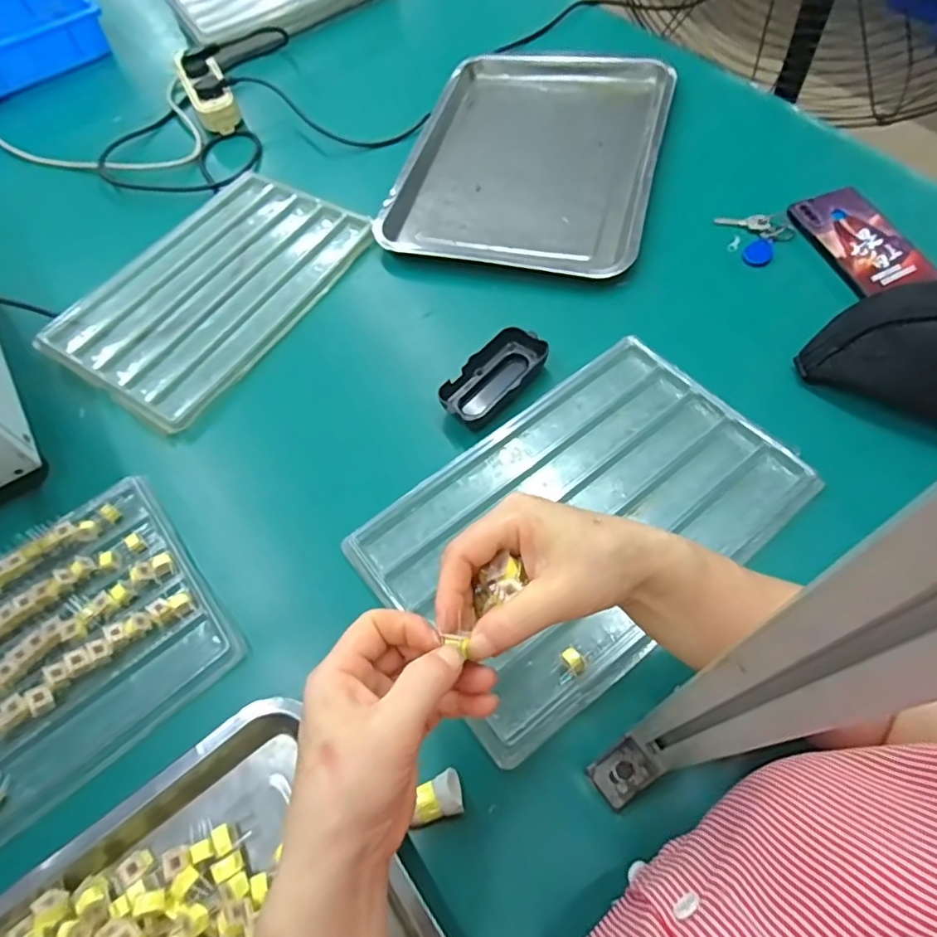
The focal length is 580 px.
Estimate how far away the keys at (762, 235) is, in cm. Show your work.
Opposite edges: (715, 224), (788, 218)
True size ≈ 7.7 cm
Size in the image = √((788 - 715)² + (224 - 218)²) = 73 px
Distance from the camera = focal length · true size / size in the image = 580 · 7.7 / 73 = 61.2 cm
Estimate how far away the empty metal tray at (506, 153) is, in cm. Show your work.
Opposite edges: (383, 202), (649, 200)
True size ≈ 32.0 cm
Size in the image = √((649 - 383)² + (202 - 200)²) = 266 px
Distance from the camera = focal length · true size / size in the image = 580 · 32.0 / 266 = 69.8 cm
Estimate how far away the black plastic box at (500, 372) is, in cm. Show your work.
Opposite edges: (453, 415), (535, 335)
True size ≈ 10.7 cm
Size in the image = √((535 - 453)² + (415 - 335)²) = 115 px
Distance from the camera = focal length · true size / size in the image = 580 · 10.7 / 115 = 54.0 cm
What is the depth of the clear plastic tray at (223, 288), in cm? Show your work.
Opposite edges: (99, 388), (313, 196)
True size ≈ 31.8 cm
Size in the image = √((313 - 99)² + (388 - 196)²) = 288 px
Distance from the camera = focal length · true size / size in the image = 580 · 31.8 / 288 = 64.0 cm
